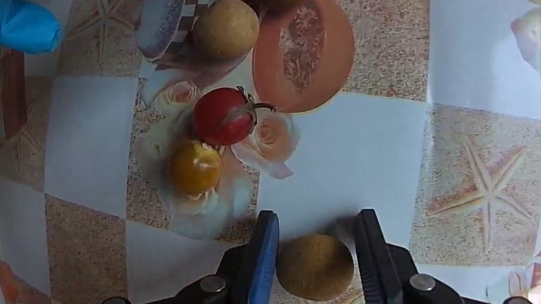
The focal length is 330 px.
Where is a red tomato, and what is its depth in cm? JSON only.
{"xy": [225, 114], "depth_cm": 11.4}
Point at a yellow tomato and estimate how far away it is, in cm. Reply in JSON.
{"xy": [195, 162], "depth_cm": 11.5}
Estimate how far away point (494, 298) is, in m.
0.121
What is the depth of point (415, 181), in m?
0.127
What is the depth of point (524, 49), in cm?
12.4
